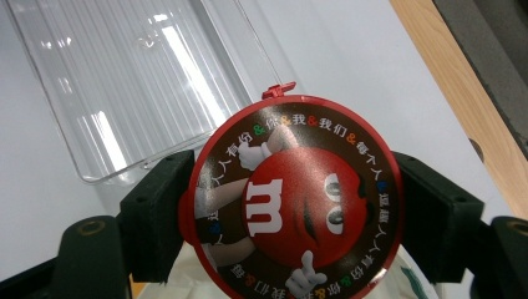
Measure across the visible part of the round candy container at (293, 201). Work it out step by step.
True size ≈ 5.5 cm
Edge pixels: (188, 191), (400, 191)
Size in pixels = 400 - 188 = 212 px
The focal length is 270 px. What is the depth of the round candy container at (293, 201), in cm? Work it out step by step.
Distance = focal length · true size / size in pixels = 270 · 5.5 / 212 = 7.0 cm
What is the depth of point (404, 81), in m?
0.331
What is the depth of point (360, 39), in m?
0.329
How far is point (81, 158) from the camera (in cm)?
24.1
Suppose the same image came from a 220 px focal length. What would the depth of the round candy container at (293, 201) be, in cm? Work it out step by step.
Distance = focal length · true size / size in pixels = 220 · 5.5 / 212 = 5.7 cm
